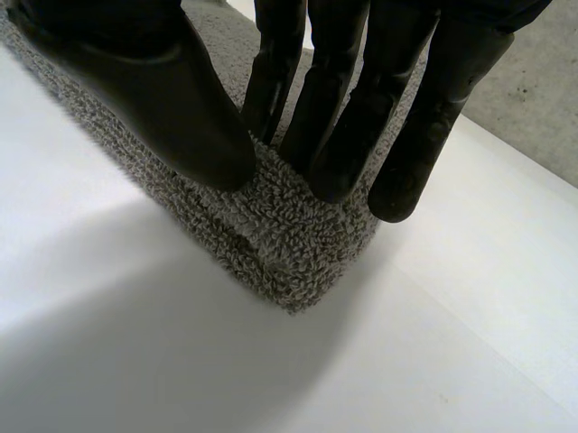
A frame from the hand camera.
Pixel (541, 179) — depth?
Answer: 0.494 meters
Along the viewing direction, how far away is pixel (569, 161)?
Answer: 0.550 meters
What's the spatial distance between pixel (515, 81) and pixel (480, 87)?
Answer: 0.050 meters
From this vantage point, how far off is pixel (515, 81)?
Answer: 0.563 meters
Tell me how far into the scene pixel (547, 169) sits, measured from the camera.
Answer: 0.568 meters
